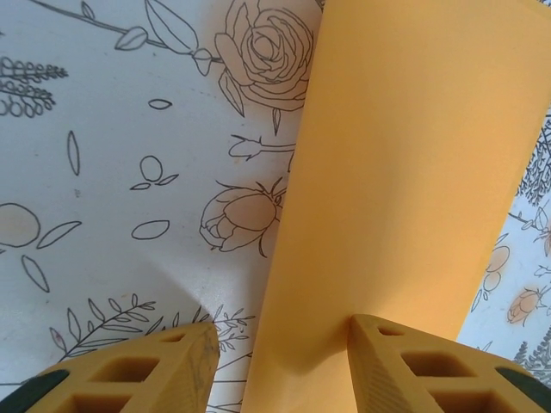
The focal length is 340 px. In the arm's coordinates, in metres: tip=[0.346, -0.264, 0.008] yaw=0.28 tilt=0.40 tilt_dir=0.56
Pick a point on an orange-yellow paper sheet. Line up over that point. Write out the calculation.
Orange-yellow paper sheet: pixel (429, 94)
Going straight down, the gripper lands at: (278, 331)
Offset right in the picture ≈ 0.040 m
Offset up in the picture ≈ 0.061 m
Picture right, in the arm's axes = (cos(yaw), sin(yaw)) = (cos(0.28), sin(0.28)) = (0.961, 0.276)
Picture up, in the arm's axes = (-sin(yaw), cos(yaw)) = (-0.276, 0.961)
Move = offset right × picture right + offset up × picture up = 0.040 × (0.961, 0.276) + 0.061 × (-0.276, 0.961) = (0.022, 0.070) m
Target = tip + move = (0.346, -0.264) + (0.022, 0.070) = (0.368, -0.194) m
Length of the move = √(0.022² + 0.070²) = 0.073 m
Already lined up (within 0.02 m)? 0.073 ≥ 0.02, so no
